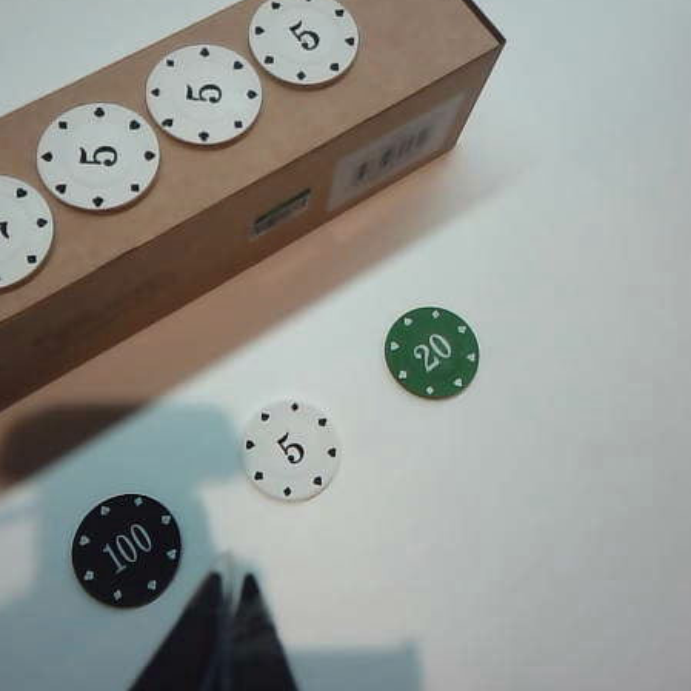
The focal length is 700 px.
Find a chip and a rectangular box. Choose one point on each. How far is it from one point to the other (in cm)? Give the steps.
Chip: at (433, 353), depth: about 28.7 cm
Rectangular box: at (100, 214), depth: about 22.3 cm
Difference in the image plane: about 12.7 cm
Depth difference = 28.7 - 22.3 = 6.4 cm
Total distance = sqrt(difference in the image plane^2 + depth difference^2) = sqrt(12.7^2 + 6.4^2) = 14.2 cm
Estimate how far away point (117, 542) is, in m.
0.26
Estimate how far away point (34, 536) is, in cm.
25.6
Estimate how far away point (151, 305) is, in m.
0.27
